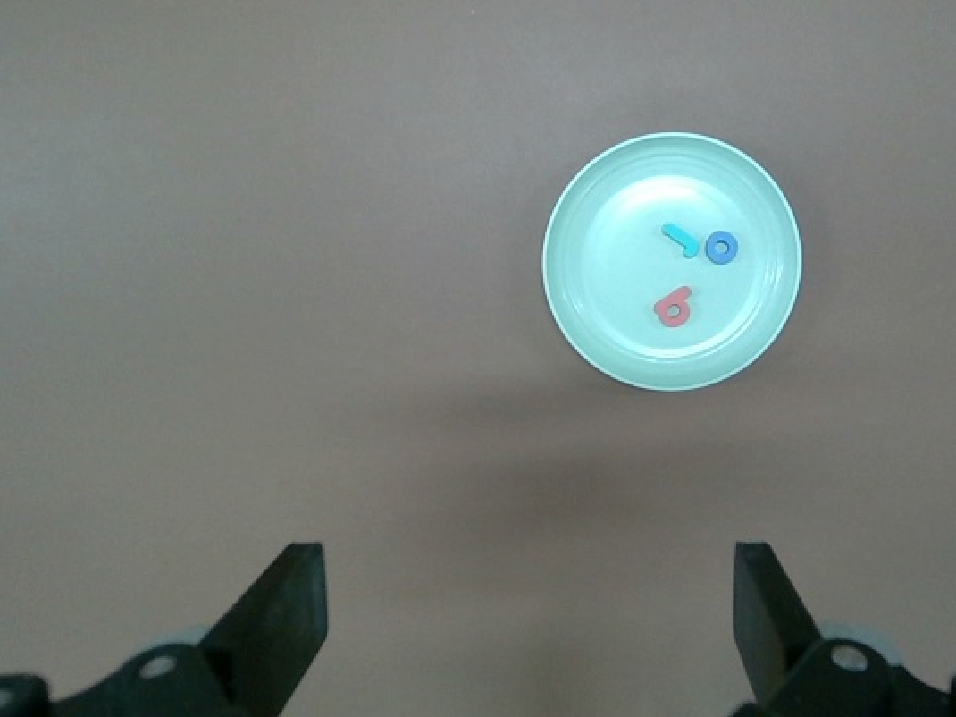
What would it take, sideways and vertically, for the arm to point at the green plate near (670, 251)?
3.3 inches right; 2.5 inches up
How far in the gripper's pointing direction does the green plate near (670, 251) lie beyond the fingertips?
~15.2 inches
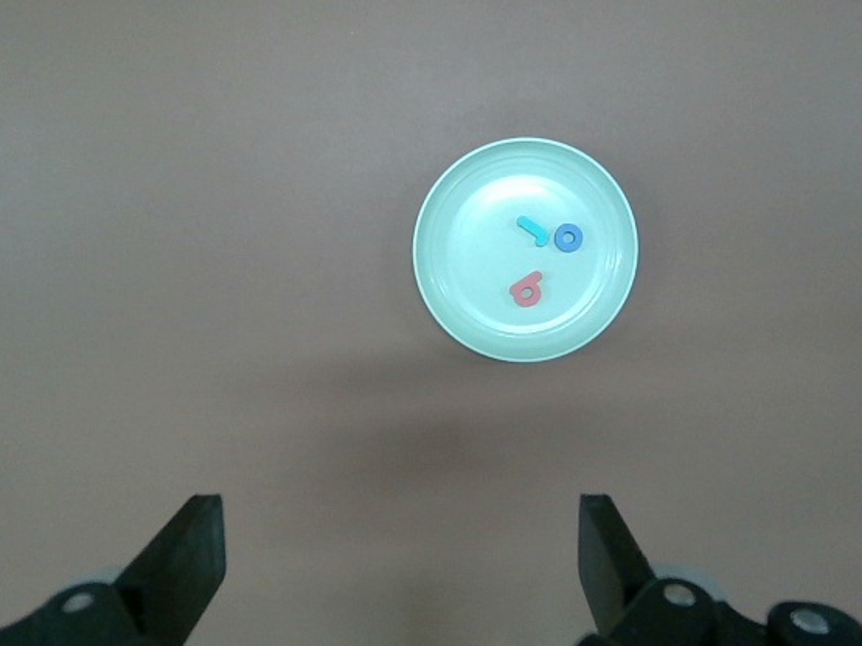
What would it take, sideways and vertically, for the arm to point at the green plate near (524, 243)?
3.3 inches right; 2.4 inches up
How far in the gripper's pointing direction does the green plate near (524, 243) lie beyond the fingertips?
~15.2 inches
